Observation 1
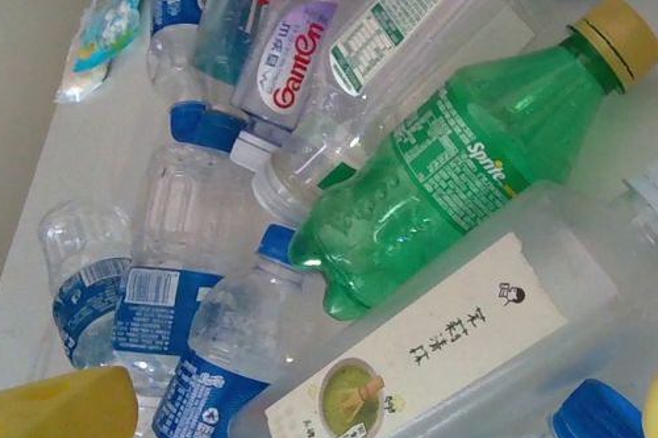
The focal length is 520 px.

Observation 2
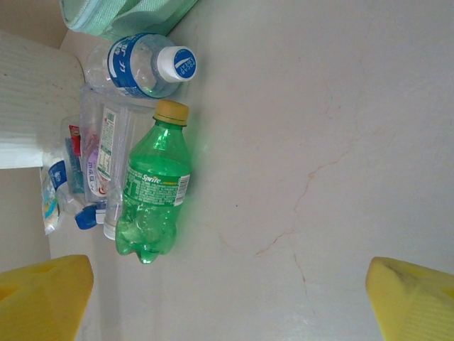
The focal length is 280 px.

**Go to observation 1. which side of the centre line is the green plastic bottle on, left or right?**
Right.

